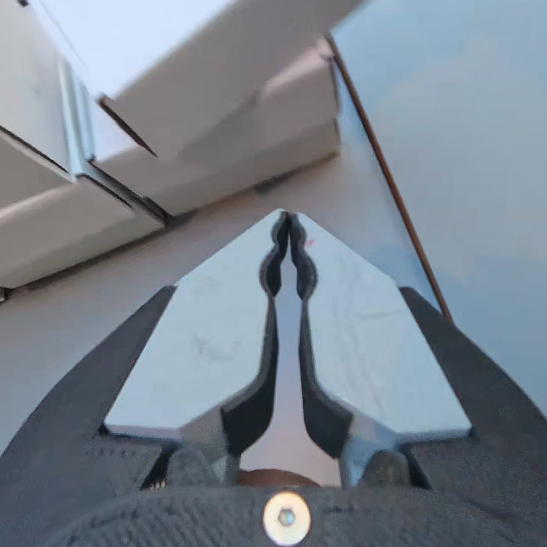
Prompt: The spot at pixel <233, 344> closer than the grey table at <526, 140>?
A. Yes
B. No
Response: A

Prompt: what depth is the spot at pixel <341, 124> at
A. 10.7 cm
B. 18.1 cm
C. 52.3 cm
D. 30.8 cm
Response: D

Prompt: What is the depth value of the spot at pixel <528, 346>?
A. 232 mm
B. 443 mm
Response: A

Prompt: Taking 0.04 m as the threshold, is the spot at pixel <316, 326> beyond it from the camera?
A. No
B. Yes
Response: B

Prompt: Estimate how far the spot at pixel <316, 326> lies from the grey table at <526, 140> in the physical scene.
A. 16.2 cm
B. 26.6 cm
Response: B

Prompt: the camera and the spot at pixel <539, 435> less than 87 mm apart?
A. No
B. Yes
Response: B

